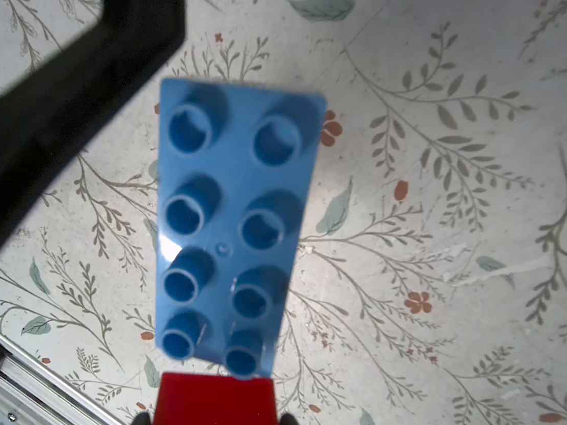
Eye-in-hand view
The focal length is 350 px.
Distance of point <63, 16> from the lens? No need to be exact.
~0.17 metres
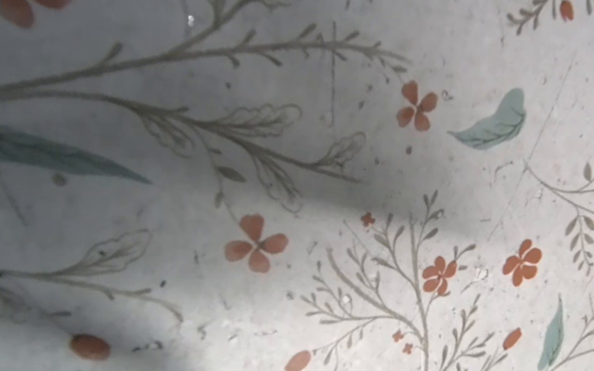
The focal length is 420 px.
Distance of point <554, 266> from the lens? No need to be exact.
~0.14 metres
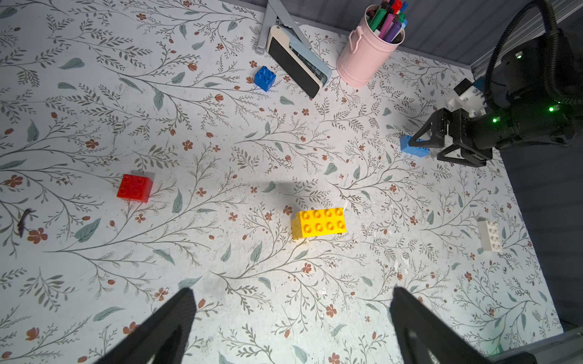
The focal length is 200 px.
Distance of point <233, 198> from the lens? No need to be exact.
~0.34 metres
